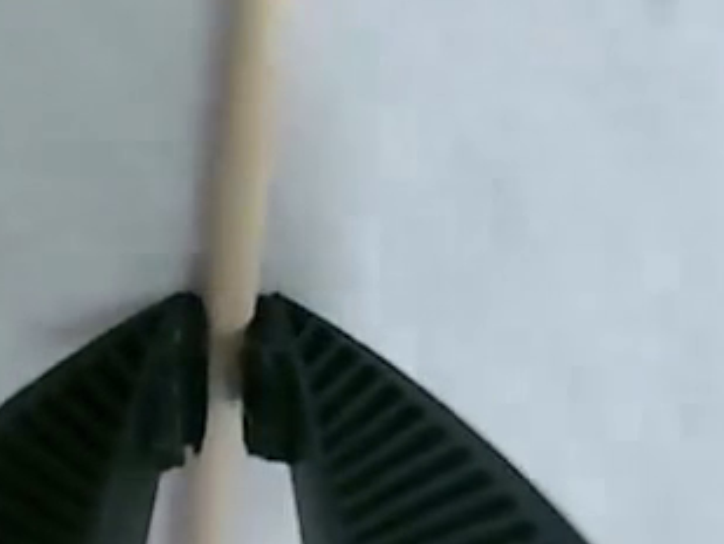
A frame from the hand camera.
[INFO] how much farther the spot at (233,533) is than the spot at (502,36): 3 cm.
[INFO] range to the spot at (549,310): 14 cm.
[INFO] the spot at (486,186) depth estimate: 13 cm.
[INFO] measured distance the spot at (549,310) to the spot at (502,36): 4 cm.
[INFO] depth of the spot at (413,233): 14 cm.
[INFO] depth of the spot at (582,280): 14 cm.
